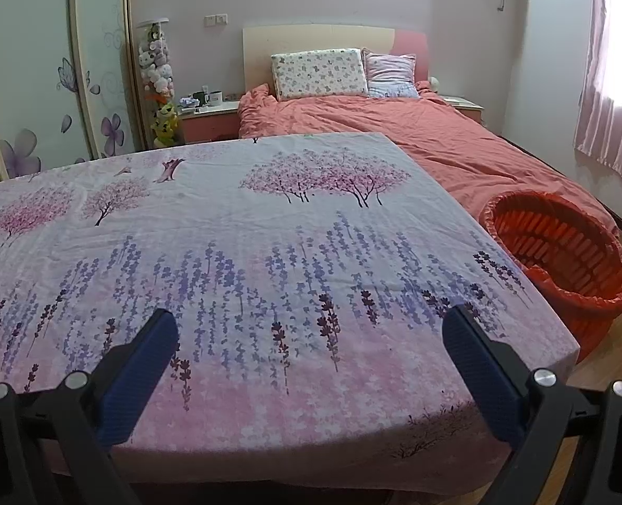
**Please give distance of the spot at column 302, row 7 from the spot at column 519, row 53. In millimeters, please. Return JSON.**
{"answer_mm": 2175}

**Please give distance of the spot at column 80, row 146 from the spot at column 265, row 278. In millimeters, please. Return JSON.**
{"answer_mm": 1651}

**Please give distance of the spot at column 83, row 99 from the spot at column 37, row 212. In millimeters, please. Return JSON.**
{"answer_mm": 1361}

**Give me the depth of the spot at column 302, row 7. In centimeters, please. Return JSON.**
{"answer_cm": 187.5}

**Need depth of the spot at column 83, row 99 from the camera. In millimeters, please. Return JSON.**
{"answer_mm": 1257}

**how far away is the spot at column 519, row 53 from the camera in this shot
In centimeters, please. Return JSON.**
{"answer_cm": 222.2}

